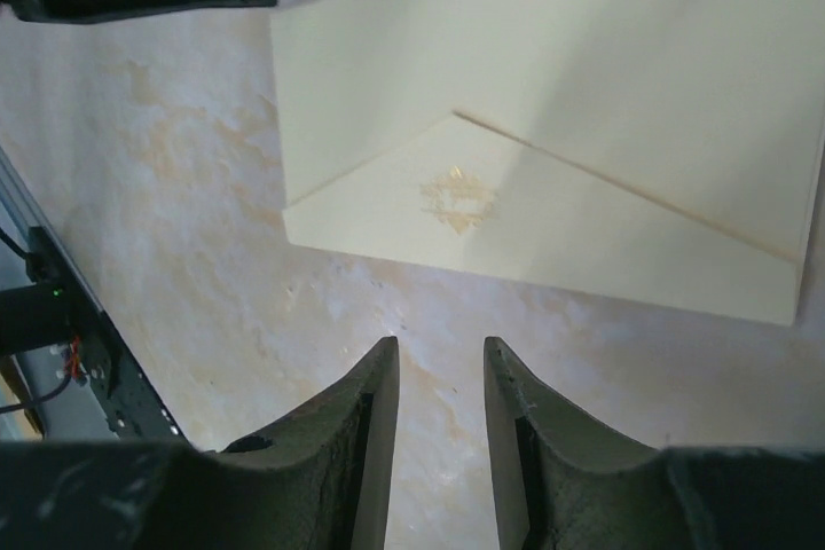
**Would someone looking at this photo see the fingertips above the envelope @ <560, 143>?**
no

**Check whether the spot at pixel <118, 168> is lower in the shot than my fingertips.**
no

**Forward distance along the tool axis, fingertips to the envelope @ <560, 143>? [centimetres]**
5.8

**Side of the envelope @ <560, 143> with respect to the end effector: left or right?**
right

